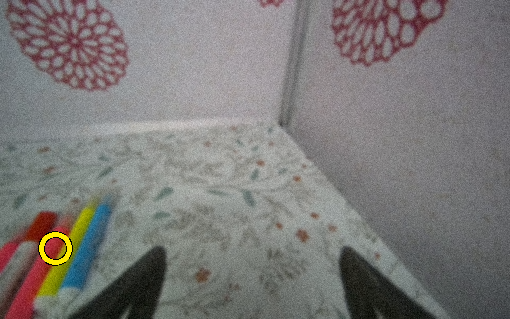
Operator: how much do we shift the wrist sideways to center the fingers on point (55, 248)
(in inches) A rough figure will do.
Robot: 8 in left.
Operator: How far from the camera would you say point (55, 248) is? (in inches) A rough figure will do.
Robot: 7 in.
